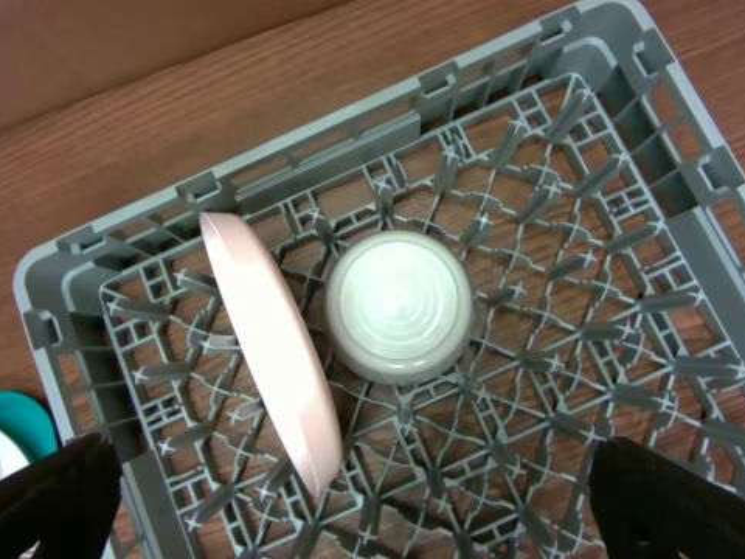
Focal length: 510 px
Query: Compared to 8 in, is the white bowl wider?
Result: no
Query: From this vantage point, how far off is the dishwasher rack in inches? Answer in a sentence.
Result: In camera coordinates, the dishwasher rack has a depth of 15.6 in.
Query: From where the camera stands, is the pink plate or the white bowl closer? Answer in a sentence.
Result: The pink plate and the white bowl differ in depth, and the closer of them is the pink plate.
